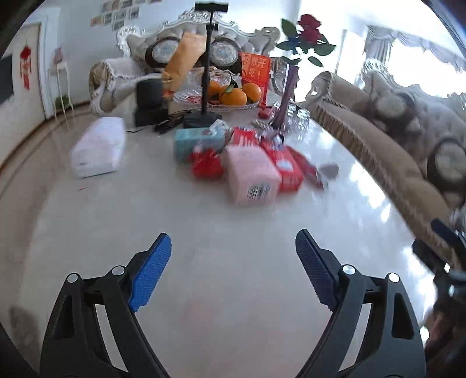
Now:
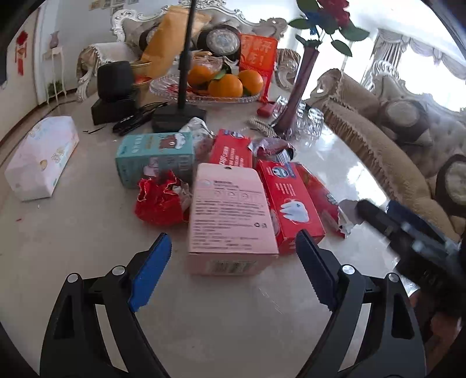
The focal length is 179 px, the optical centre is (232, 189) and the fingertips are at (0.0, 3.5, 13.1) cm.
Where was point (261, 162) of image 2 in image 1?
[264, 144]
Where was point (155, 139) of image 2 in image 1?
[198, 130]
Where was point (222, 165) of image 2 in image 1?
[240, 144]
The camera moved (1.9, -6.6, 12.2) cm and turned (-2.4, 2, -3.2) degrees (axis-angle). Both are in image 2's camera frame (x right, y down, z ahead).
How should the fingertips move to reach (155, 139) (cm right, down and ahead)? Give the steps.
In image 1: (198, 130)
Lens distortion: too large to triangulate
Depth ≈ 17.9 cm
Right of the camera ≈ -8.5 cm
Down from the camera ≈ -5.4 cm
Offset = (right, down, depth) - fingertips = (-8.5, -5.4, 17.9) - (0.0, 3.5, 13.1) = (-8.5, -8.9, 4.8) cm
Between the fingers? no
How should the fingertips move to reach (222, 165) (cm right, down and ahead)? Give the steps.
In image 1: (240, 144)
Lens distortion: small
Without the rotation = (240, 144) rotated by (2.4, -2, 3.2) degrees = (237, 136)
Shift in y = 136 - 165 = -29 px
Pixels from centre = 136 - 189 = -53 px
Depth = (focal length × move down - pixels from centre × move ahead) / shift = (179 × (-6.6) - (-53) × 12.2) / (-29) = (-1181.4 - (-646.6)) / (-29) = -534.8 / (-29) = 18.4 cm
Right of the camera = (x - centre x) × depth / focal length = (222 - 232) × 18.4 / 179 = -1.0 cm
Down from the camera = (y - centre y) × depth / focal length = (165 - 189) × 18.4 / 179 = -2.5 cm
Offset = (right, down, depth) - fingertips = (-1.0, -2.5, 18.4) - (0.0, 3.5, 13.1) = (-1.0, -6.0, 5.3) cm
Between the fingers? no
